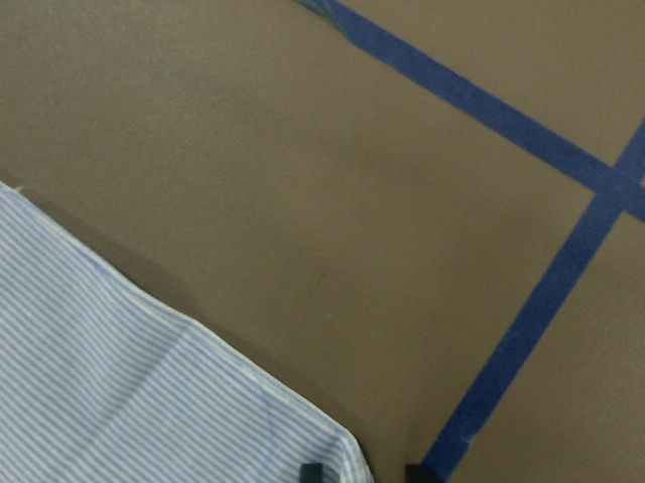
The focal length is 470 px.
the depth at the spot at pixel (281, 120) (inches)?
=> 6.4 in
Between the spot at pixel (524, 125) and the spot at pixel (379, 396), how far is it (inches)?
=> 4.1 in
Tell me the distance from the viewpoint to the spot at pixel (490, 452). I need it in inches.
=> 6.0 in
What's the 3D distance the spot at pixel (281, 120) to the spot at pixel (119, 111) (inches)?
=> 2.3 in
